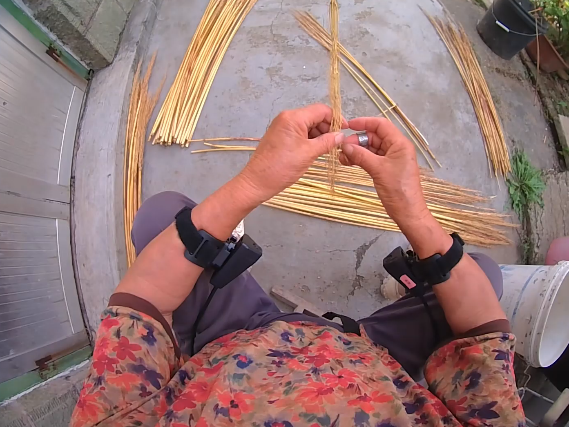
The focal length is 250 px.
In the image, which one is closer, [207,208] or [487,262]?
[207,208]

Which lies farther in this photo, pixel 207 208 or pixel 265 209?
pixel 265 209

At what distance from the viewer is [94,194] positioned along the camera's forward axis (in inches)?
27.16

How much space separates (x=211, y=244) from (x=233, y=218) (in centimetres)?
3.6

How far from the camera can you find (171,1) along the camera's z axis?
0.815 meters

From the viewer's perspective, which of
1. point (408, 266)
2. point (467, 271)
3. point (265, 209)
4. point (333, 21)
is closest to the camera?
point (333, 21)

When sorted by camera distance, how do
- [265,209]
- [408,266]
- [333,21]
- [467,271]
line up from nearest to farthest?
[333,21], [467,271], [408,266], [265,209]

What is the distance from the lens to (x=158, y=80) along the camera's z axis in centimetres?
77.4

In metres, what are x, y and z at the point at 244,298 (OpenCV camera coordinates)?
(-0.065, 0.138, 0.387)

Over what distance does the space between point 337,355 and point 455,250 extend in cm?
18.0

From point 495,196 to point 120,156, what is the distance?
1.379 meters

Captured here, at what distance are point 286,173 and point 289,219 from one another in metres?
0.483

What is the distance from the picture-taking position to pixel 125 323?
19.8 cm

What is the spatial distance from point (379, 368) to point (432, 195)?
0.656 m

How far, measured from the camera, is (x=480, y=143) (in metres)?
0.720

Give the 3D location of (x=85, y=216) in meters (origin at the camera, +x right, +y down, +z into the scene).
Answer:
(-0.711, 0.024, 0.692)

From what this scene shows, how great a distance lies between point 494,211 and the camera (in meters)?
0.701

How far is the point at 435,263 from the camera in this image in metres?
0.241

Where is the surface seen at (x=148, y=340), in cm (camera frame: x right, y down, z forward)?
(-13.4, 12.7, 20.0)

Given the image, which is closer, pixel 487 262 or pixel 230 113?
pixel 487 262

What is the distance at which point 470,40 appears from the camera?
30.54 inches

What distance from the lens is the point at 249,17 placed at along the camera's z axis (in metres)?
0.786

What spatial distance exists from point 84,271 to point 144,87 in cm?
71.6
